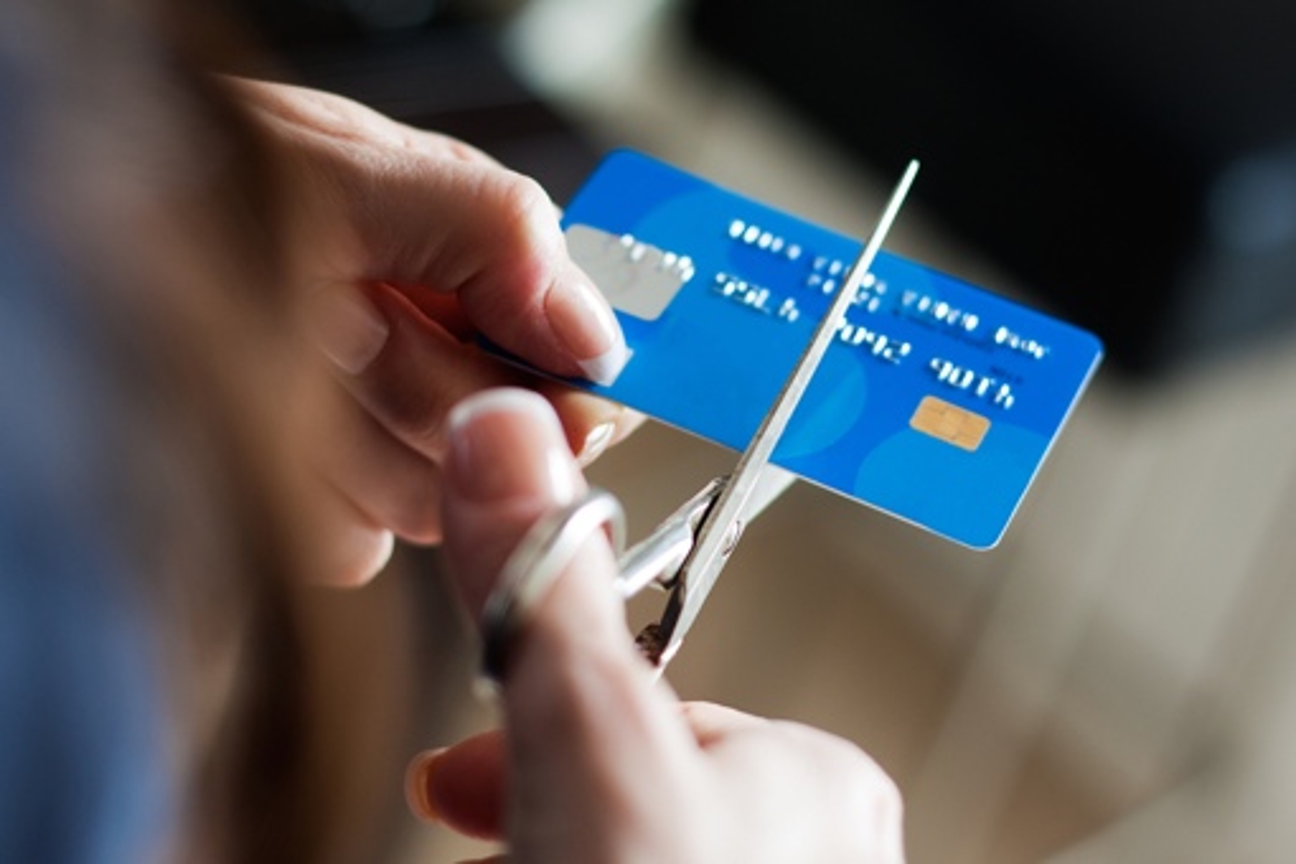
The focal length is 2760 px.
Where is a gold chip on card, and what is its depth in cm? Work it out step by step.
Pixel: (951, 423)
Edge pixels: (916, 412), (984, 435)
Span in pixels = √((984 − 916)² + (435 − 412)²) = 72 px
Real span ≈ 1.1 cm
Depth = focal length × real span / span in pixels = 2760 × 1.1 / 72 = 42.2 cm
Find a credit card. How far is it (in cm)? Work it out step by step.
Pixel: (880, 379)
Edge pixels: (565, 227), (1048, 451)
Span in pixels = √((1048 − 565)² + (451 − 227)²) = 532 px
Real span ≈ 8.5 cm
Depth = focal length × real span / span in pixels = 2760 × 8.5 / 532 = 44.1 cm
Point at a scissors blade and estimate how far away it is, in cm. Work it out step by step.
Pixel: (758, 456)
Edge pixels: (656, 659), (916, 161)
Span in pixels = √((916 − 656)² + (659 − 161)²) = 562 px
Real span ≈ 8.0 cm
Depth = focal length × real span / span in pixels = 2760 × 8.0 / 562 = 39.3 cm
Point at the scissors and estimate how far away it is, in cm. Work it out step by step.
Pixel: (682, 529)
Edge pixels: (499, 677), (916, 163)
Span in pixels = √((916 − 499)² + (677 − 163)²) = 662 px
Real span ≈ 9.2 cm
Depth = focal length × real span / span in pixels = 2760 × 9.2 / 662 = 38.4 cm
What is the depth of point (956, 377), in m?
0.436
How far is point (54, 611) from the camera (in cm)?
30.3
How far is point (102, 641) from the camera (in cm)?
30.7
